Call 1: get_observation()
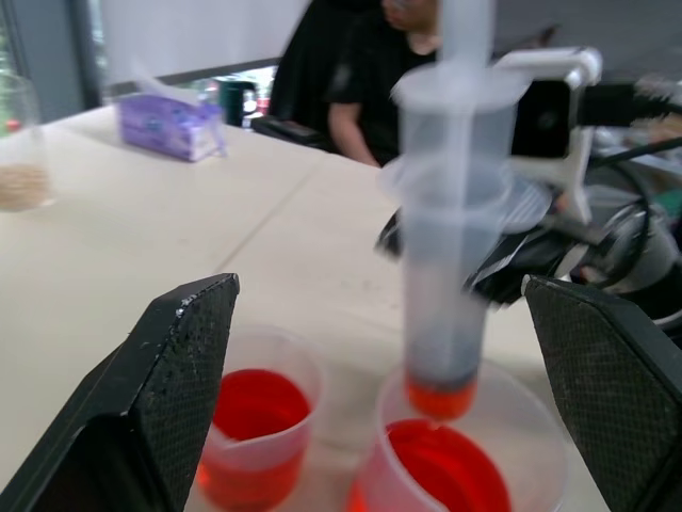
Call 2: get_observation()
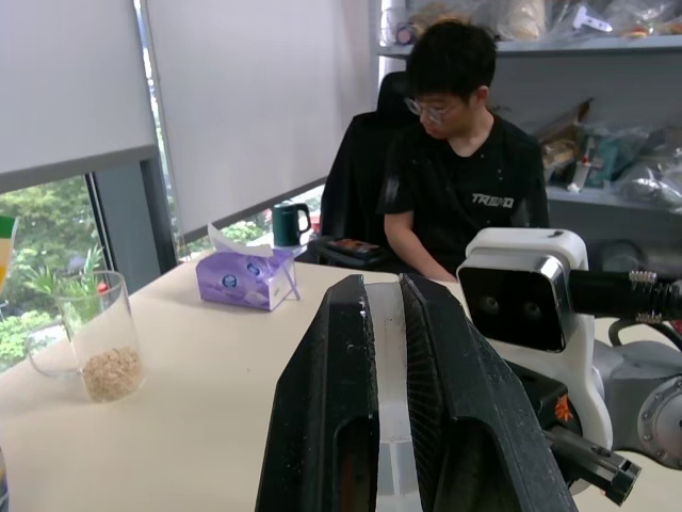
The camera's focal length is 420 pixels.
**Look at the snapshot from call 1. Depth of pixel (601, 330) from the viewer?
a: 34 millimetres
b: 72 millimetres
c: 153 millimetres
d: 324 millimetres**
b

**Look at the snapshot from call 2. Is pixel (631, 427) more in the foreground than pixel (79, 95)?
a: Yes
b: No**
a

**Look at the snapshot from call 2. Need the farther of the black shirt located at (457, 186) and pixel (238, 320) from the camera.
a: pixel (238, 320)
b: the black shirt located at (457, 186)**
b

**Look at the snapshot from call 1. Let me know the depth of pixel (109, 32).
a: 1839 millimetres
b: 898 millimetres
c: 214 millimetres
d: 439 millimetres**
b

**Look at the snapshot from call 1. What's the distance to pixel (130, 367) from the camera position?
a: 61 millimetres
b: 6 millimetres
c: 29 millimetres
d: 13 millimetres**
a

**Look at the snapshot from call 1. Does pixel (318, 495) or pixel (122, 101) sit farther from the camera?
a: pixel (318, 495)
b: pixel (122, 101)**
b

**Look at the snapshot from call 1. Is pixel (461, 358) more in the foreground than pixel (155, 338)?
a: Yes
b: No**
b

